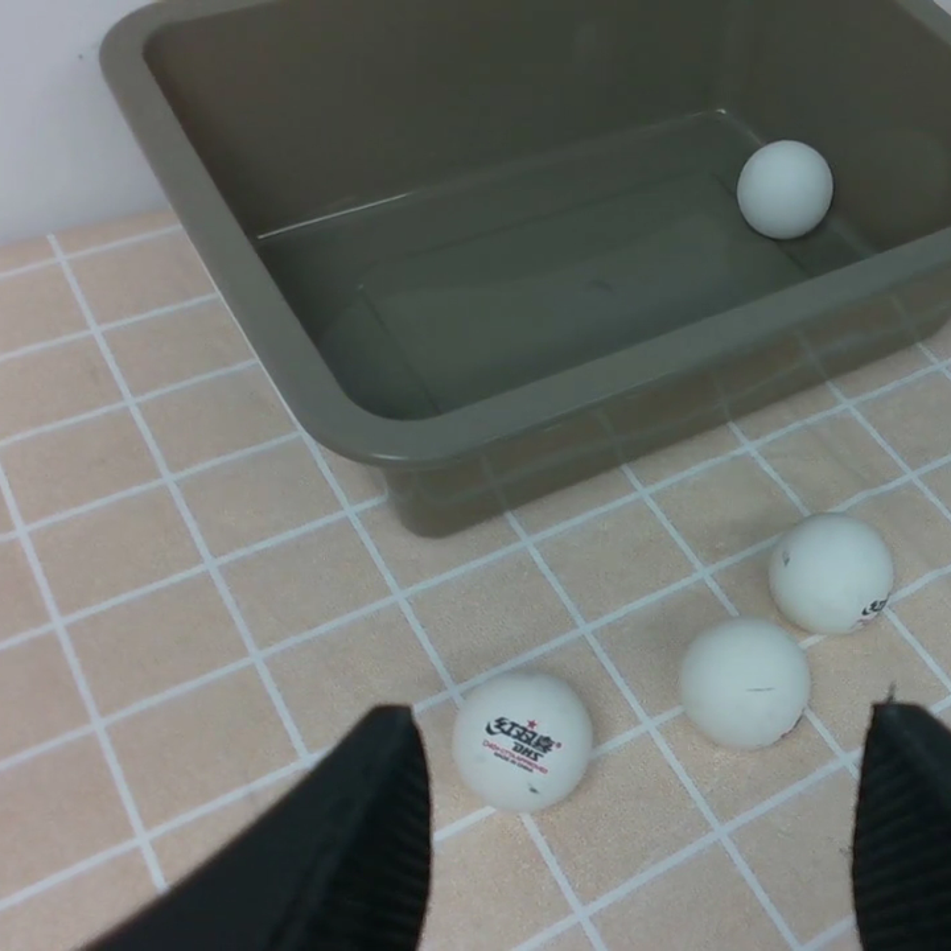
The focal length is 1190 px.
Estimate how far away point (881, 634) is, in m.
0.397
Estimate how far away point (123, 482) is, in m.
0.397
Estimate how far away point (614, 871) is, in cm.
33.3
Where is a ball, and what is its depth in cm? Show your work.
Location: (519, 728)
Endpoints: (453, 742), (593, 742)
Size in the image = 593 - 453 = 140 px
Physical size: about 3.8 cm
Depth = focal length * physical size / size in the image = 1190 * 3.8 / 140 = 32.3 cm
